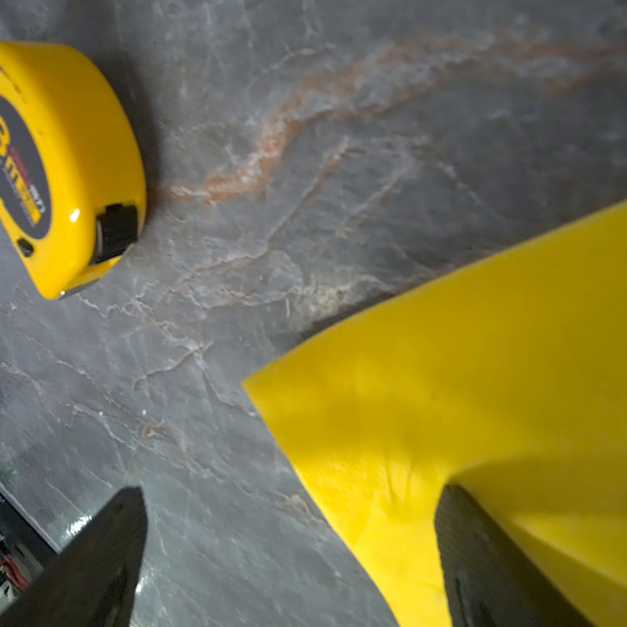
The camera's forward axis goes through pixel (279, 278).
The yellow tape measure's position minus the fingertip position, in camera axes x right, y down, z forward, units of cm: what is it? (-5.5, -7.3, 0.2)
